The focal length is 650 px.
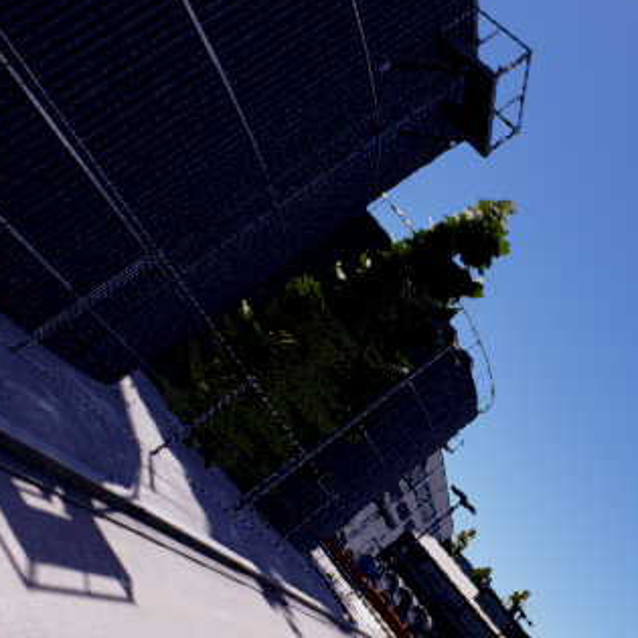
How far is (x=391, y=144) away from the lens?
687 inches

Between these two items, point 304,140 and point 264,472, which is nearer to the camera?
point 304,140

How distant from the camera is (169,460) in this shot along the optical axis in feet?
59.5

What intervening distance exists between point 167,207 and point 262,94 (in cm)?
300

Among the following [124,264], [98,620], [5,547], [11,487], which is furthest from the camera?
[124,264]

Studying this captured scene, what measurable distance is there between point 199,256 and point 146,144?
2.70 m

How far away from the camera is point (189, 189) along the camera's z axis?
566 inches

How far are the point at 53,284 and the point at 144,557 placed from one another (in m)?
6.21

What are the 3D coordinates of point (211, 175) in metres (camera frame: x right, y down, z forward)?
(-2.12, -2.86, 14.47)

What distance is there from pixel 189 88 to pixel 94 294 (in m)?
4.26

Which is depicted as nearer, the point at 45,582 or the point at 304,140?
the point at 45,582

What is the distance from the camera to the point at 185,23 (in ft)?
41.8

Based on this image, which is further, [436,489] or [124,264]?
[436,489]

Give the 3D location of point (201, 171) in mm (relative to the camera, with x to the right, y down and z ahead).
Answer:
(-2290, -2891, 14260)

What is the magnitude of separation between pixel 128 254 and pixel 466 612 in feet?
193

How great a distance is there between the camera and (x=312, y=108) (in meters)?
14.9

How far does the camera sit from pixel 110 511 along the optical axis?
33.9ft

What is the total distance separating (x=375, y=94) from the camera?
1569 cm

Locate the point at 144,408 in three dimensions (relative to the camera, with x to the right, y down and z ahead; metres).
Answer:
(-5.44, 3.00, 21.37)

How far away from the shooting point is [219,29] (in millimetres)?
13044

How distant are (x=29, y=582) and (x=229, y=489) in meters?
19.7

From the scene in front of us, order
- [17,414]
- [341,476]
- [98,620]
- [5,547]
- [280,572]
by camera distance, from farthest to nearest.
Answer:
1. [341,476]
2. [280,572]
3. [17,414]
4. [98,620]
5. [5,547]

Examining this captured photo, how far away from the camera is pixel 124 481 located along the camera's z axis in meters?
13.3
